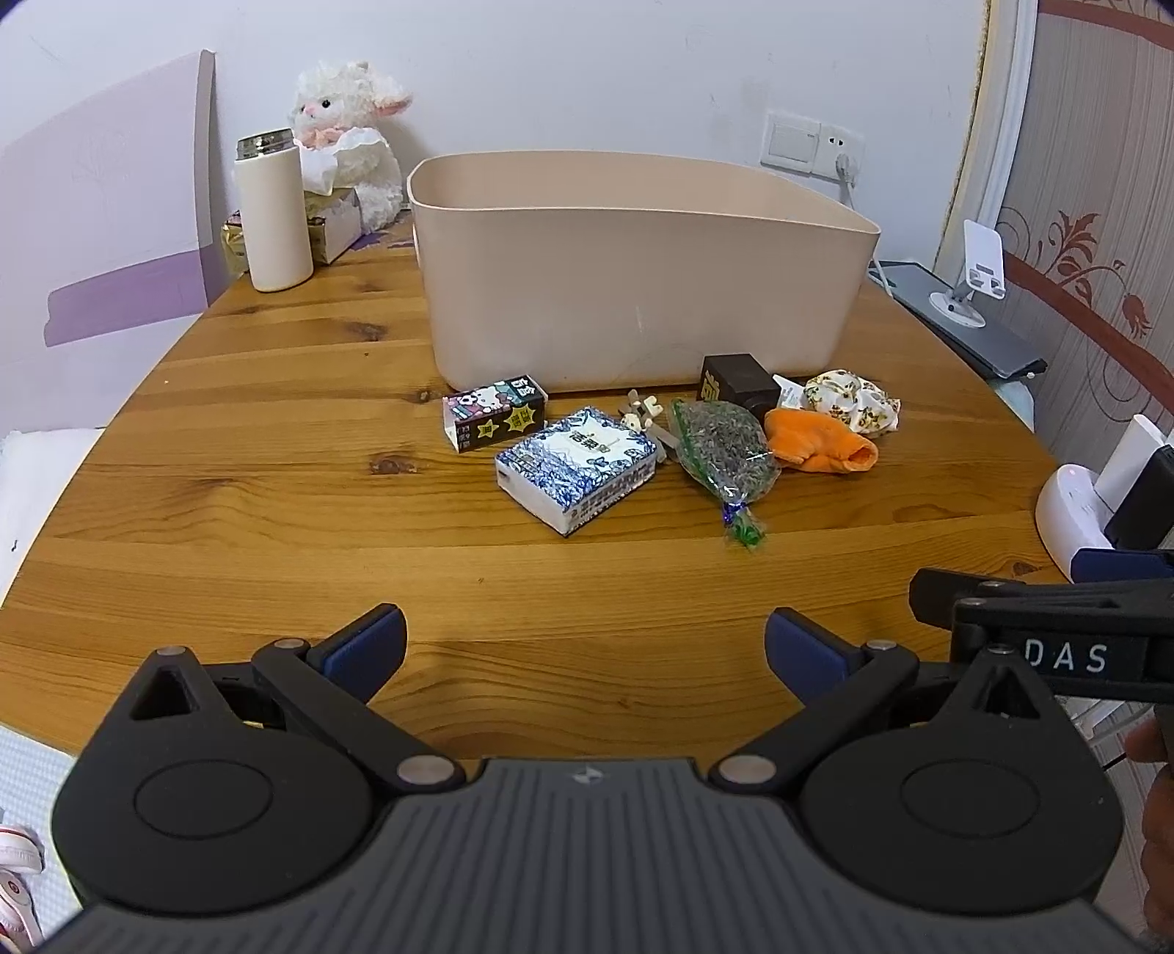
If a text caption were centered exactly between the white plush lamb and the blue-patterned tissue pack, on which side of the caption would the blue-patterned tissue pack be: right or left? Right
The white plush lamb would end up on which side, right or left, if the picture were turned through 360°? Left
